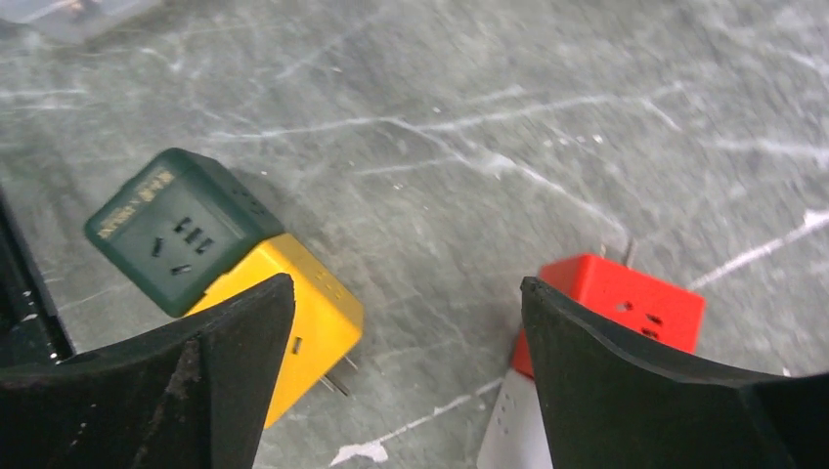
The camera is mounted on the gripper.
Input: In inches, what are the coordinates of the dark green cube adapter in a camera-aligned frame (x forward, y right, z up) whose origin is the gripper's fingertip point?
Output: (1.3, -3.8, 0.9)
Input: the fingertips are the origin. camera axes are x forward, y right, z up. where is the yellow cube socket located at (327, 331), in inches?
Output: (1.2, -1.4, -0.9)
